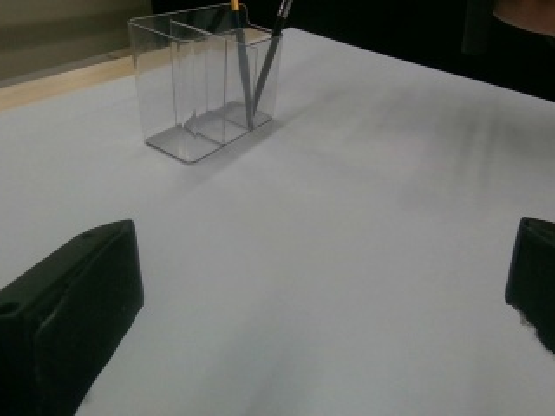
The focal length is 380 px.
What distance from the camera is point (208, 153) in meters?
0.332

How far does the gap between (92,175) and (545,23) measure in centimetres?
42.8

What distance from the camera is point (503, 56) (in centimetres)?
76.4

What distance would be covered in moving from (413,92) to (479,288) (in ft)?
1.095

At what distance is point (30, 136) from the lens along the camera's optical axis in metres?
0.326

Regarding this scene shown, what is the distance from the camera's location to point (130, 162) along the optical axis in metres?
0.312

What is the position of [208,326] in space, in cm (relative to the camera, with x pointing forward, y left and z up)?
(20.2, 3.7, -6.4)

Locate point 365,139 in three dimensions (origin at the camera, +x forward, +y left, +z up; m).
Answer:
(0.385, -0.090, 0.070)

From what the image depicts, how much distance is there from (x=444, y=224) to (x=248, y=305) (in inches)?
6.73

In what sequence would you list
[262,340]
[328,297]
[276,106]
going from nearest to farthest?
[262,340], [328,297], [276,106]

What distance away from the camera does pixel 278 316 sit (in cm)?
21.2

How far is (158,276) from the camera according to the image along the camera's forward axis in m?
0.225

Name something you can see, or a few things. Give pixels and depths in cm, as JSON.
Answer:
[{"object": "organizer", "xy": [202, 82], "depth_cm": 28.5}]

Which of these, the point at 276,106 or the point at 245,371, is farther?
the point at 276,106

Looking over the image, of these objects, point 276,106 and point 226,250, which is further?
point 276,106

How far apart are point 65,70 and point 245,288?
5.153 feet

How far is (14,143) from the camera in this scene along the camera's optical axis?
31.5 cm

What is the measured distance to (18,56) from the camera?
4.325ft
